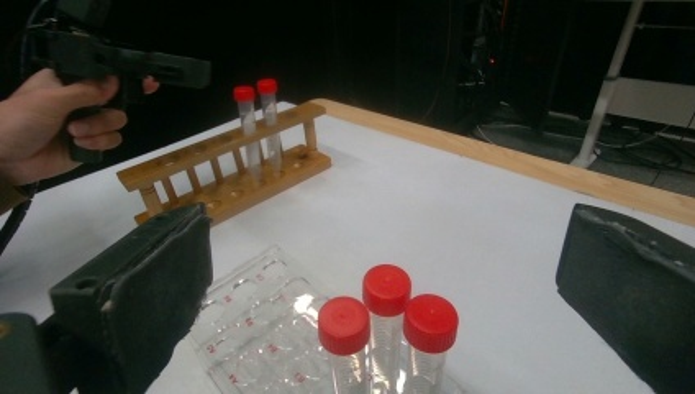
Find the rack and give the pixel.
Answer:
(222, 176)

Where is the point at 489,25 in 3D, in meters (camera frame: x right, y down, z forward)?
(0.764, -0.919, 1.902)

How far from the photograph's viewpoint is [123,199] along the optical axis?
46.0 centimetres

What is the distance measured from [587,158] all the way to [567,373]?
1619 millimetres

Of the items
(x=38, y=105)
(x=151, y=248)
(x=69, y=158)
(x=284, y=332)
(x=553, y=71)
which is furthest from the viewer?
(x=553, y=71)

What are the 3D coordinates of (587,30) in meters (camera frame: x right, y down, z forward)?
(1.189, -0.821, 1.746)

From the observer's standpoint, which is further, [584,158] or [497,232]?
[584,158]

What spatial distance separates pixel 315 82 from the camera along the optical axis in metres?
1.681

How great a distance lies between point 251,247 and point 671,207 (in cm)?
47.1

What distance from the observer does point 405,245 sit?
355 mm

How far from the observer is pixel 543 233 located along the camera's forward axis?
0.355m

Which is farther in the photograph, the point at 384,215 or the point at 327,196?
the point at 327,196

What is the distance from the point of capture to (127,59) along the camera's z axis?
0.277 meters

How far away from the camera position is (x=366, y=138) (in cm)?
56.2

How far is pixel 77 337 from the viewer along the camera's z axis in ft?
0.184

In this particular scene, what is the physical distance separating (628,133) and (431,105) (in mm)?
1040

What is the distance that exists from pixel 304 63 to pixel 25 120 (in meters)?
1.421

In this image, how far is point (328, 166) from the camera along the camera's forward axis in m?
0.489
